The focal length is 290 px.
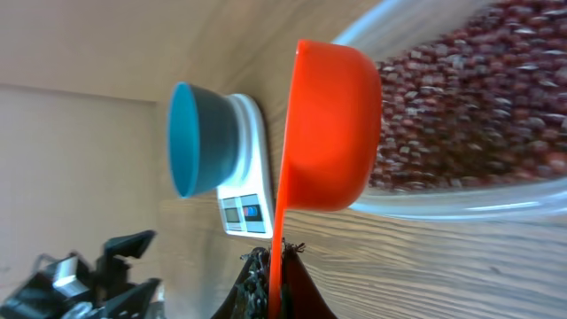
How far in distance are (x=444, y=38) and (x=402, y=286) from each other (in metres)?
0.188

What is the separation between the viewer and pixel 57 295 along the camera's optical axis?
443 millimetres

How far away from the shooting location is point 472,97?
153 mm

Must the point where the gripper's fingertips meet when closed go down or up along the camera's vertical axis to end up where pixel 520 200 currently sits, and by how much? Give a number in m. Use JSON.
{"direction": "up", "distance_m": 0.018}

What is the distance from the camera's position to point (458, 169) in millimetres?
154

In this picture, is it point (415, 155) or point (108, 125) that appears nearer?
point (415, 155)

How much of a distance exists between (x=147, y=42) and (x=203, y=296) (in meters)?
0.611

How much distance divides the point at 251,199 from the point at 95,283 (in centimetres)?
28.8

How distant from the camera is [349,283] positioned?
0.283 metres

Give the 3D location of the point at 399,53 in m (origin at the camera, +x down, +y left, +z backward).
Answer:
(-0.070, -0.079, -0.192)

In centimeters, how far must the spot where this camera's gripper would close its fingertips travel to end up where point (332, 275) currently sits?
23.3

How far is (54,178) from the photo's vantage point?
0.926m

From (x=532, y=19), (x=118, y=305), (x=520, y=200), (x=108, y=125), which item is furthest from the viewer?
(x=108, y=125)

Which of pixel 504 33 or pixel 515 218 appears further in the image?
pixel 515 218

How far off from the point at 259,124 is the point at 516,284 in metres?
0.310

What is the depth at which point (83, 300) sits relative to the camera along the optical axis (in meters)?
0.436

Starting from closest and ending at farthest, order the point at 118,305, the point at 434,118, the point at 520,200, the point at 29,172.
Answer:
the point at 520,200, the point at 434,118, the point at 118,305, the point at 29,172

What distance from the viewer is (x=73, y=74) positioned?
0.827 meters

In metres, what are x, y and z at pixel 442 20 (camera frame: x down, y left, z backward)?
(-0.078, -0.092, -0.162)

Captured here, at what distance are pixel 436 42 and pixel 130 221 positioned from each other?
112.6 centimetres

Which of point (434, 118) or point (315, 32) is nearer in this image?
point (434, 118)

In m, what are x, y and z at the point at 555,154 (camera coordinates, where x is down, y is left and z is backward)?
(-0.001, -0.116, -0.121)

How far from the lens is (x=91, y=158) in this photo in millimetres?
992

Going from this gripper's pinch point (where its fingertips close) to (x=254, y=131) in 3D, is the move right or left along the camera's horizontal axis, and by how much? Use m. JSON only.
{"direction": "left", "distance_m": 0.036}

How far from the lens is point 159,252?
1091 millimetres

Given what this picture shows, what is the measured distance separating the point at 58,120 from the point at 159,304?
0.748m

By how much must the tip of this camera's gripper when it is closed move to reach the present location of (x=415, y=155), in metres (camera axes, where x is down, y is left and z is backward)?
(-0.036, -0.083, -0.082)
